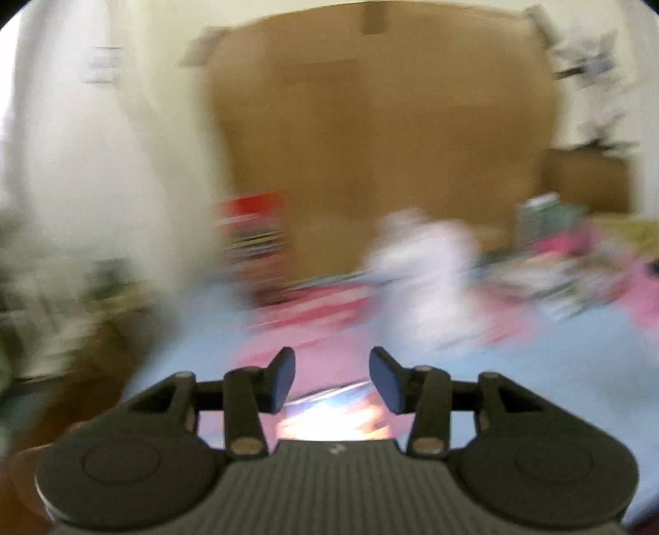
Is distance camera to the point at <304, 104> smaller than 1000 mm? -> yep
what is distance between the point at <248, 215> and the point at <402, 89>
(in millimeters) -> 371 mm
The point at <248, 215> closer than 600 mm to the lens? -> yep
Estimate how far from the lens the point at <402, 89> is. (in millimeters) -> 485 mm
